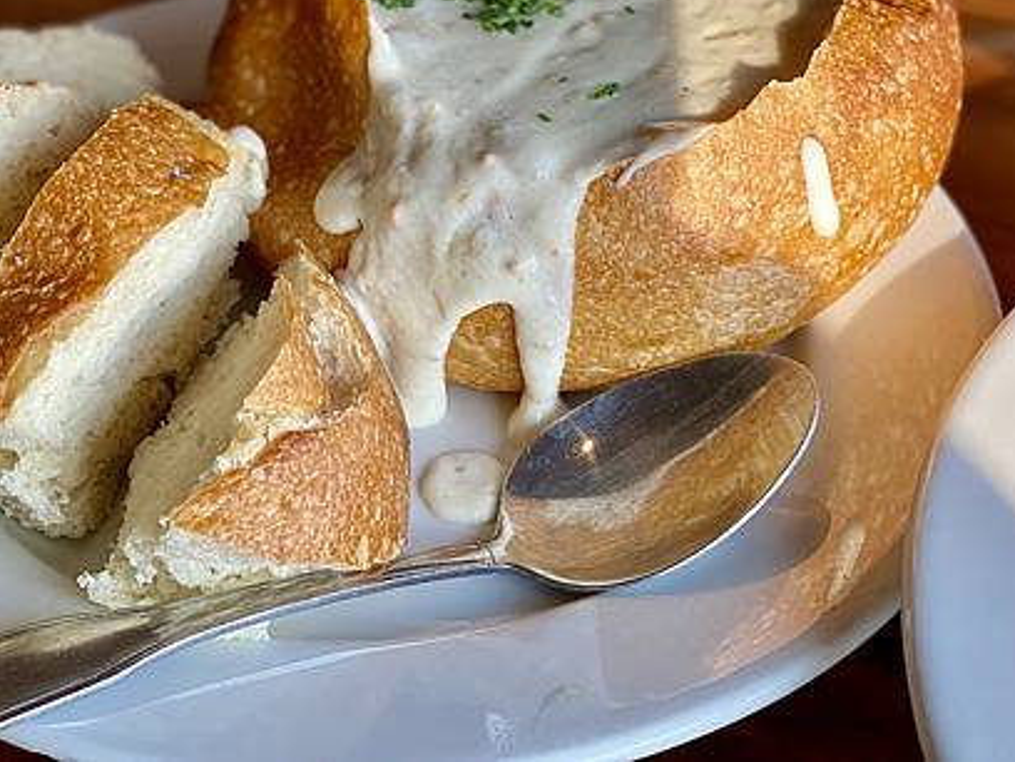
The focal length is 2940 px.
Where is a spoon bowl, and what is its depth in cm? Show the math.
Position in the image: (655, 469)
Edge pixels: (501, 554), (814, 384)
Size in pixels = sqrt((814 - 501)^2 + (554 - 384)^2) = 356 px
True size ≈ 6.6 cm
Distance = focal length * true size / size in pixels = 2940 * 6.6 / 356 = 54.5 cm
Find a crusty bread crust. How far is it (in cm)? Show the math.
Position in the image: (697, 197)
Edge pixels: (220, 115), (959, 108)
Size in pixels = sqrt((959 - 220)^2 + (115 - 108)^2) = 739 px
True size ≈ 14.2 cm
Distance = focal length * true size / size in pixels = 2940 * 14.2 / 739 = 56.5 cm
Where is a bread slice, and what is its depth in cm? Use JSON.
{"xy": [93, 315], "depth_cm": 53.6}
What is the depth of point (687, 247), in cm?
54.6
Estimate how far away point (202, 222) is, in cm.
55.8
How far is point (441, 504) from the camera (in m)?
0.552
